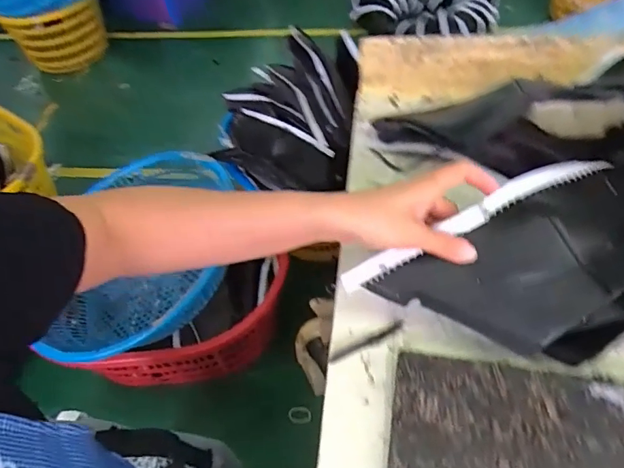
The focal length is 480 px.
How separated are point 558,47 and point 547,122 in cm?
9.6

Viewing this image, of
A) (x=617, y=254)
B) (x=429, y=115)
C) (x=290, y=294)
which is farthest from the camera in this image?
(x=290, y=294)

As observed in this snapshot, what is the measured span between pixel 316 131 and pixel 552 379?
2.903ft

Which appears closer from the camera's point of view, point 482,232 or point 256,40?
point 482,232

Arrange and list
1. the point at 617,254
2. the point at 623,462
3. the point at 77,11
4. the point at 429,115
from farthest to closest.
the point at 77,11 > the point at 429,115 > the point at 617,254 > the point at 623,462

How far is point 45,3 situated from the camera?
1912mm

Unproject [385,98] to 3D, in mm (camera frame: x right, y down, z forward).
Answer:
(101, -185, 655)

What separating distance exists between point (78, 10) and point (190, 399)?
1.602m

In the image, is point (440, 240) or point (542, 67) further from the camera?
point (542, 67)

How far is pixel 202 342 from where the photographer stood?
3.199 feet

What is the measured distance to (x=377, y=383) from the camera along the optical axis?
42.2 centimetres

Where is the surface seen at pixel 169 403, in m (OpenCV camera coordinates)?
(-0.383, 0.454, 1.279)

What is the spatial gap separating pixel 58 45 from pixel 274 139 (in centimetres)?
142.0

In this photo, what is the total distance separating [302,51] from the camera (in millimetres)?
1236

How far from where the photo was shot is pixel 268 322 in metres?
1.310

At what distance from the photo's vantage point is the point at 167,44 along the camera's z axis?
2.363 metres

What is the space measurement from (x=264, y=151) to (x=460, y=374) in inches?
36.08

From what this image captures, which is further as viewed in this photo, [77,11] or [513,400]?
[77,11]

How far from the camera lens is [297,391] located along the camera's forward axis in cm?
128.7

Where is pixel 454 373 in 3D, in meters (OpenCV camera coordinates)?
(0.119, 0.116, 0.398)

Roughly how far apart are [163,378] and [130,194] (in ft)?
2.778

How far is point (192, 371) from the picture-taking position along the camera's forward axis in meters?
1.109

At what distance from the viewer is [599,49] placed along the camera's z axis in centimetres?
57.2
